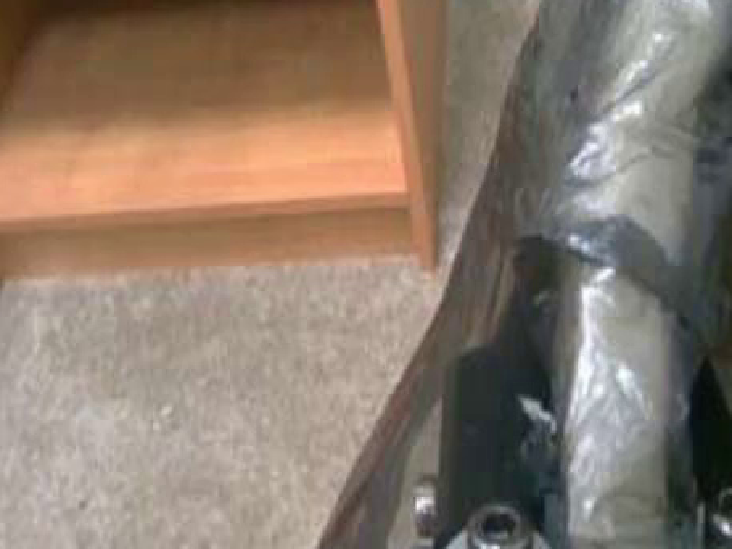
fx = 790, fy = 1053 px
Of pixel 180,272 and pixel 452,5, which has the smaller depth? pixel 180,272
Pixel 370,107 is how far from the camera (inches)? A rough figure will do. 26
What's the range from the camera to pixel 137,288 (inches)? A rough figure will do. 27
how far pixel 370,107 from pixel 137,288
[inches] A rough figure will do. 9
